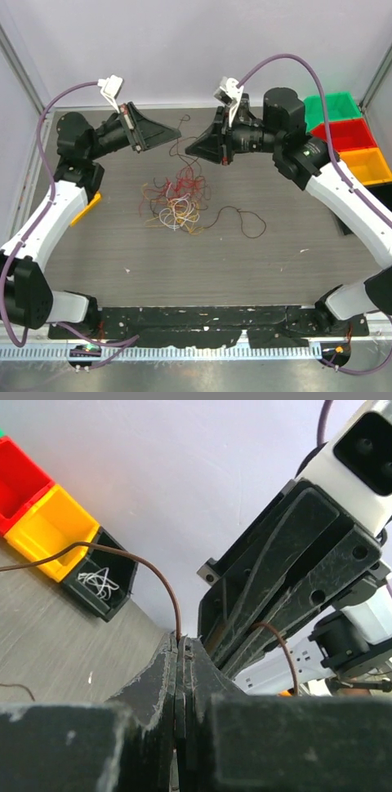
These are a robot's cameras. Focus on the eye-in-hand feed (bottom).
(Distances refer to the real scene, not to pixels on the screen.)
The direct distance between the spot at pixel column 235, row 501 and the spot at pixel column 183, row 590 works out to 25.9 centimetres.
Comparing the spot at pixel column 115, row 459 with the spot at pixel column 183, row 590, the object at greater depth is the spot at pixel column 183, row 590.
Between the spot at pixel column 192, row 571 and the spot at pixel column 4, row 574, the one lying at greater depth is the spot at pixel column 192, row 571.
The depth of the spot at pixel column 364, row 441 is 18.5 centimetres.
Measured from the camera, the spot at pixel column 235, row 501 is 78.5 centimetres away.
